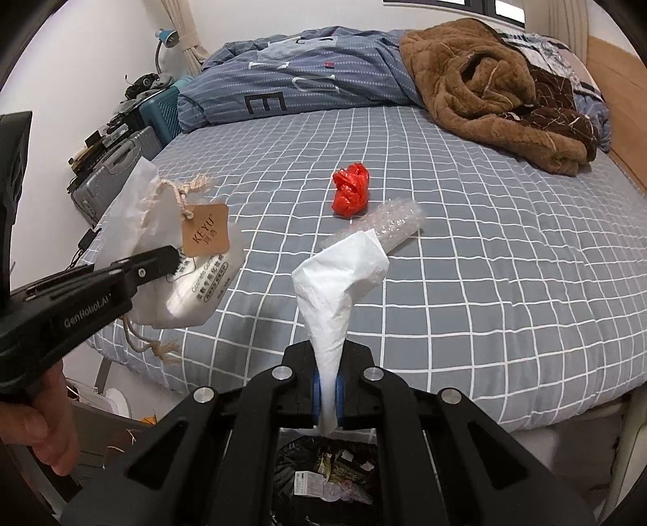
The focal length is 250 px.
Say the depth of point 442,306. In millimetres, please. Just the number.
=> 261
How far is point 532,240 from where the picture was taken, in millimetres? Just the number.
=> 304
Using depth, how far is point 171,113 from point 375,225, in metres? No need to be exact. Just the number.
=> 1.16
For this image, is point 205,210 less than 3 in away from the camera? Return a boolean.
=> False
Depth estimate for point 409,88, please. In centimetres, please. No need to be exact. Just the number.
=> 64
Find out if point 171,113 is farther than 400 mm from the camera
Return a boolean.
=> True
